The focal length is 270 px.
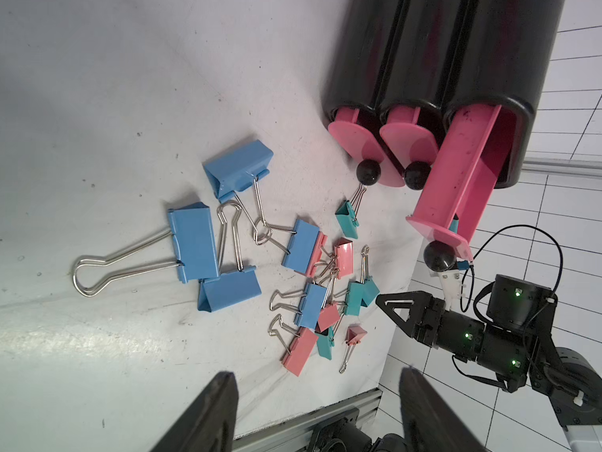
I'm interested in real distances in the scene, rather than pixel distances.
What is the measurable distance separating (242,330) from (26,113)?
21.3 cm

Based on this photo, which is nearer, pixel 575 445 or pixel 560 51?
pixel 575 445

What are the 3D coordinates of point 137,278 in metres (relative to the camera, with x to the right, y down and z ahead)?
(-0.106, 0.032, 0.176)

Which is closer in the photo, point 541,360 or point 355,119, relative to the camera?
point 355,119

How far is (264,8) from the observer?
0.682 ft

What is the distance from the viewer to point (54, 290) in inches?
5.68

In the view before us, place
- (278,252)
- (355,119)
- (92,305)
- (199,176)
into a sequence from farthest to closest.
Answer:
1. (278,252)
2. (355,119)
3. (199,176)
4. (92,305)

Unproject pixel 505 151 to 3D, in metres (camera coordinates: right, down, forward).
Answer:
(0.205, -0.070, 0.262)

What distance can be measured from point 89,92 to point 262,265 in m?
0.177

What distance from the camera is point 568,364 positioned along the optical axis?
311 millimetres

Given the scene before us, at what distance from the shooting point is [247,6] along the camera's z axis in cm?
19.7

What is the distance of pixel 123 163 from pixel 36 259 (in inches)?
2.40

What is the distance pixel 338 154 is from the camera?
13.22 inches

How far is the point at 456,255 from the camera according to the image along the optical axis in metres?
0.264

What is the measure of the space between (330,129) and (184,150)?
0.519 ft

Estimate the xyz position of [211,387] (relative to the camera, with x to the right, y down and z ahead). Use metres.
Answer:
(-0.027, 0.047, 0.083)

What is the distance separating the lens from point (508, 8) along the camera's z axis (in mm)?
200

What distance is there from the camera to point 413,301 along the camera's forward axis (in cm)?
39.4

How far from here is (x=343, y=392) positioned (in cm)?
53.1

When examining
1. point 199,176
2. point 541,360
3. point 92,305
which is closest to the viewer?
point 92,305

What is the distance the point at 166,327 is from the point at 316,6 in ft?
0.954

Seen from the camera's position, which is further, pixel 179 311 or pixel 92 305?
pixel 179 311

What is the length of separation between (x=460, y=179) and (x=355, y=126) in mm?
109
